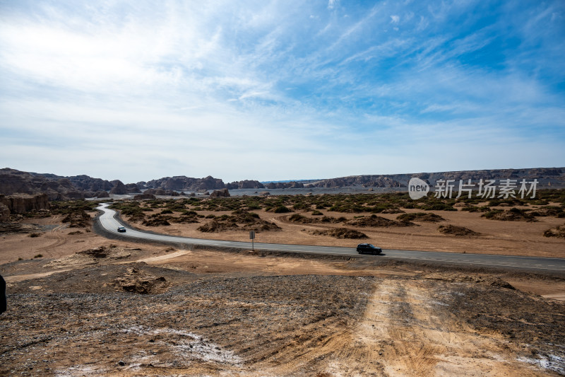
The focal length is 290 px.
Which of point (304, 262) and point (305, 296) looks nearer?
point (305, 296)

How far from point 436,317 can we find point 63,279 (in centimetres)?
2394

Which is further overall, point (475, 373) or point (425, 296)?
point (425, 296)

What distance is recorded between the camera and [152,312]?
11.6 metres

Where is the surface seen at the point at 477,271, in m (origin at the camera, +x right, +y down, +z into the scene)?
(15.62, 6.69, 23.23)

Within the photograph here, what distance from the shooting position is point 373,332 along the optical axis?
35.7 ft

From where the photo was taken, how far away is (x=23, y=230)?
49219mm

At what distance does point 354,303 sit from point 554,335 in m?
7.43

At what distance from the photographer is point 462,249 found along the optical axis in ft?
104

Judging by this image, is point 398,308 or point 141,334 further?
point 398,308

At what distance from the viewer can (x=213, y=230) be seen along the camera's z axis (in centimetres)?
4925

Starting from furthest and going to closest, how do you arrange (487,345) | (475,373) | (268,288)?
1. (268,288)
2. (487,345)
3. (475,373)

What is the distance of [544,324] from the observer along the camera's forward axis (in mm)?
11898

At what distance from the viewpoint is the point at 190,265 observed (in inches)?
1080

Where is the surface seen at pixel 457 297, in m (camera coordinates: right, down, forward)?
(9.38, 5.84, 15.54)

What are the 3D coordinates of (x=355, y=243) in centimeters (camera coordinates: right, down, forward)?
(933, 703, 3694)

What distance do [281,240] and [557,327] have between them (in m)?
31.0

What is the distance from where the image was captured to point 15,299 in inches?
514

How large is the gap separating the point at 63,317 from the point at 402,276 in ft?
69.3

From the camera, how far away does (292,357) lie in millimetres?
8516

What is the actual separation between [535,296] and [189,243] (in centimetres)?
3487

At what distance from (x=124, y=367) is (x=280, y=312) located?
661cm

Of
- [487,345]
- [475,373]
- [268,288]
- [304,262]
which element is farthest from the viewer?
[304,262]
